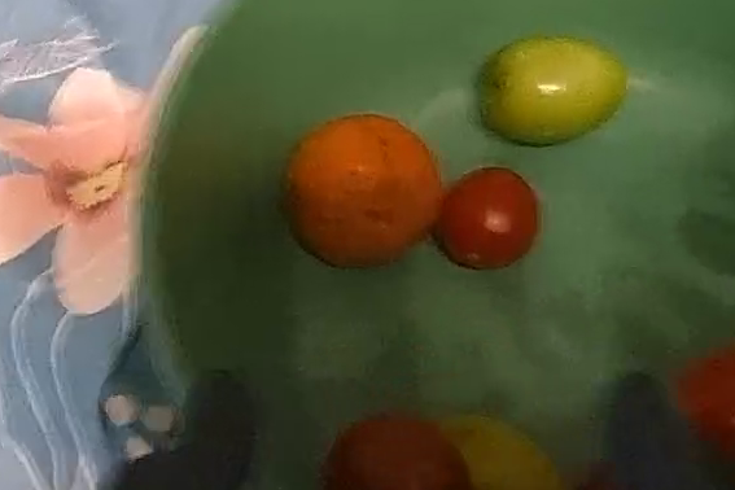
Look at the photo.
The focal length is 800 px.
Q1. Which side of the image centre is crowded by the small red tomato at (489, 221), right or left?
(A) left
(B) right
A1. B

Q2. To move the small red tomato at (489, 221) toward the frame edge it is already nearest, should the wrist yaw right or left?
(A) left
(B) right
A2. A

